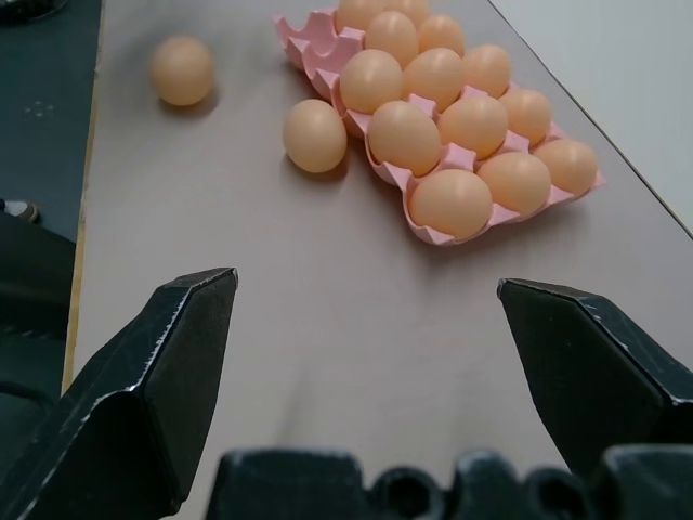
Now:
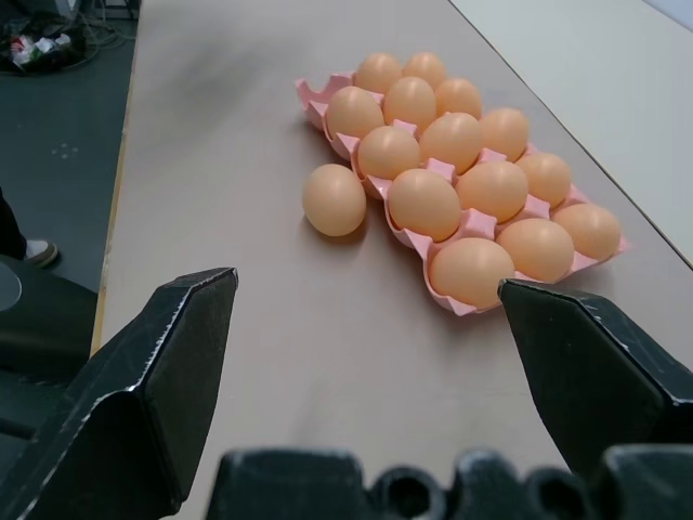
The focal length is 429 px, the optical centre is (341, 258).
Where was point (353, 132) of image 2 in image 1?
[334, 68]
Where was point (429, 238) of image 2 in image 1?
[408, 172]
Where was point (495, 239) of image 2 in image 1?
[474, 172]
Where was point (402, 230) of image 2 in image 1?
[382, 164]
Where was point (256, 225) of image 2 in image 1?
[236, 164]
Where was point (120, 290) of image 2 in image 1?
[101, 227]
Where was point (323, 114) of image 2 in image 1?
[302, 50]
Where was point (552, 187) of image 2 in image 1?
[532, 123]
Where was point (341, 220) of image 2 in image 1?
[322, 156]
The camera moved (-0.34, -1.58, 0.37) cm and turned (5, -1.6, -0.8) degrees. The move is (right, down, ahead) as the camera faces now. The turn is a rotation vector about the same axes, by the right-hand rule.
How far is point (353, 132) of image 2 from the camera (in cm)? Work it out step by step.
Same point in image 1: (334, 68)
Lens distortion: small
With the camera's turn undone = (334, 68) rotated by (-5, 1.6, 0.8) degrees = (348, 111)
Disparity in y = 111 - 132 = -21 px
Pixels from centre = 111 - 258 = -147 px
Depth = (focal length · move down - pixels from centre · move ahead) / disparity = (429 · (-1.58) - (-147) · 0.37) / (-21) = (-677.82 - (-54.39)) / (-21) = -623.43 / (-21) = 29.7 cm
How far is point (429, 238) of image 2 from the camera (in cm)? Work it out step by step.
Same point in image 1: (408, 172)
Lens distortion: small
With the camera's turn undone = (408, 172) rotated by (-5, 1.6, 0.8) degrees = (420, 211)
Disparity in y = 211 - 238 = -27 px
Pixels from centre = 211 - 258 = -47 px
Depth = (focal length · move down - pixels from centre · move ahead) / disparity = (429 · (-1.58) - (-47) · 0.37) / (-27) = (-677.82 - (-17.39)) / (-27) = -660.43 / (-27) = 24.5 cm
